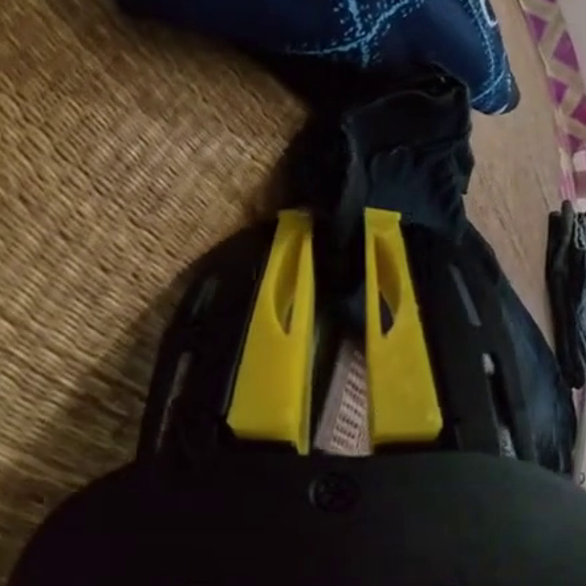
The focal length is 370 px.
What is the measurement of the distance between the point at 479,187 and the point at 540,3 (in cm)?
168.1

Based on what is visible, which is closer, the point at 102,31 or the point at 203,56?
the point at 102,31

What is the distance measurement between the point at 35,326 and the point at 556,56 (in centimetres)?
220.0

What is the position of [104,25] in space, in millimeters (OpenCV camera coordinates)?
(-72, -89, 103)

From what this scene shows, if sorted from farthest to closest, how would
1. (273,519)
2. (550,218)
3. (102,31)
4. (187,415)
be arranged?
1. (550,218)
2. (102,31)
3. (187,415)
4. (273,519)

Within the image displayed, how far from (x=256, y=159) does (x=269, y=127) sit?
0.063ft

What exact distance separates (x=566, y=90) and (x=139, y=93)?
2257mm

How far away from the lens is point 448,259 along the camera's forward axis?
0.314 feet

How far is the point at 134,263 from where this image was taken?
121 millimetres

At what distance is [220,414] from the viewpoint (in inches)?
2.84

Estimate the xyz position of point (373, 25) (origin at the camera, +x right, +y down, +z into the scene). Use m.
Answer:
(0.032, -0.113, 0.131)

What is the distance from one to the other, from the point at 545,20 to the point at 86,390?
2.109 metres

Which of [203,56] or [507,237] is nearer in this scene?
[203,56]

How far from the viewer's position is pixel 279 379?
77 millimetres

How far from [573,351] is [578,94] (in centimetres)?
167.0

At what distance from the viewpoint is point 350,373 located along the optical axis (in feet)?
0.684

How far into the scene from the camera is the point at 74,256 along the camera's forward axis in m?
0.107

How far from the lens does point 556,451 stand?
0.647 metres

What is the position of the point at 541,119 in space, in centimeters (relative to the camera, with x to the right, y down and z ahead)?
(78.2, -51.5, 91.9)

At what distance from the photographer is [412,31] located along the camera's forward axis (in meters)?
0.149

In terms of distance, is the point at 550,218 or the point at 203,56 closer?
the point at 203,56

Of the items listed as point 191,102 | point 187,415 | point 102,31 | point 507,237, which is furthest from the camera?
point 507,237

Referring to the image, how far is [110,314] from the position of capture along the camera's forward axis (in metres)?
0.116
